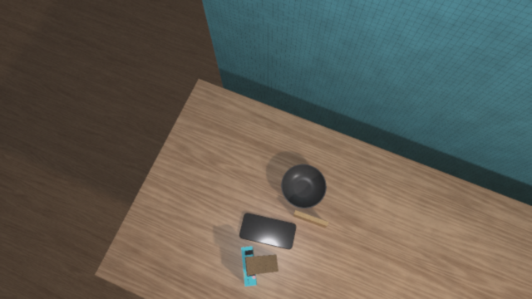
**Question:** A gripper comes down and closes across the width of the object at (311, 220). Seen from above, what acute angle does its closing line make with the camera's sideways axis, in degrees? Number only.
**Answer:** 69

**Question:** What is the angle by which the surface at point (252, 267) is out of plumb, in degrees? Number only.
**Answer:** 44

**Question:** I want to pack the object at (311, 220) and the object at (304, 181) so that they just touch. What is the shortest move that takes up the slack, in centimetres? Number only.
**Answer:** 1

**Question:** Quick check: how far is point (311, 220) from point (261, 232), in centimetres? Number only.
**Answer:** 15

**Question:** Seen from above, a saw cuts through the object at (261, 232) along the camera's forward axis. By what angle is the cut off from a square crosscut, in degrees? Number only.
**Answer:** 13

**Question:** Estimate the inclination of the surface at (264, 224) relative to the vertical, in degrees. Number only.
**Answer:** 90

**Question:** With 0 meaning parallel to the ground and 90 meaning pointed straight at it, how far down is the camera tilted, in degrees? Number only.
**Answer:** 72

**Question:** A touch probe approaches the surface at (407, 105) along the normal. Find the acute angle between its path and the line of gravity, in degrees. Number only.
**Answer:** 90

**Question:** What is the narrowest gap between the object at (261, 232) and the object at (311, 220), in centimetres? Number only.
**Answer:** 2

